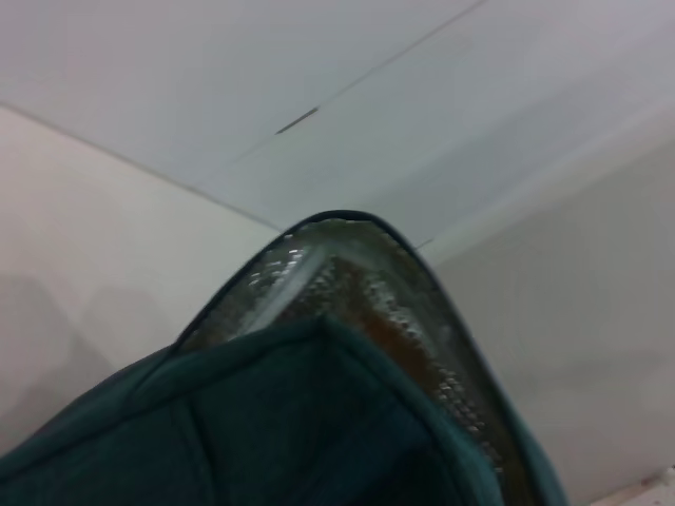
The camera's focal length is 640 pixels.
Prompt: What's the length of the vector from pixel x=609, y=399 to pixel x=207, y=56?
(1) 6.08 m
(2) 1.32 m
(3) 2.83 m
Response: 2

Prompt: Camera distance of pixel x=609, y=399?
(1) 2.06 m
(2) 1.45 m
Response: 2

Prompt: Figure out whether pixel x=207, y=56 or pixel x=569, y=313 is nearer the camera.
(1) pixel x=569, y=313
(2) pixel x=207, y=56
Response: 2

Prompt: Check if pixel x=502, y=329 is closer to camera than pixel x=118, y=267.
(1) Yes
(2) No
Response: 2

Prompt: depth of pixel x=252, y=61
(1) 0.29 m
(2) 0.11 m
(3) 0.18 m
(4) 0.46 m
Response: 4

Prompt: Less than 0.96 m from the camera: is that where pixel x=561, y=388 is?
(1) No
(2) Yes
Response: 1

